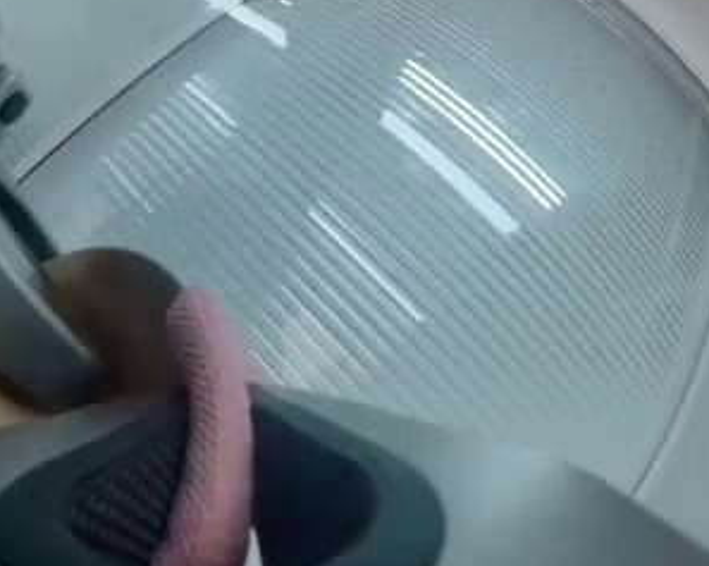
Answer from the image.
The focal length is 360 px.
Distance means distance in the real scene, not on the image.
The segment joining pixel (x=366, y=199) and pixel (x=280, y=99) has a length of 20.9 centimetres.
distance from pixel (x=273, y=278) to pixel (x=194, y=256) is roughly 11.4 centimetres
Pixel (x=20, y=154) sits 38.6 centimetres from the camera.
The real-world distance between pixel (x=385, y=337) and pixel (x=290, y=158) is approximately 28.8 centimetres.
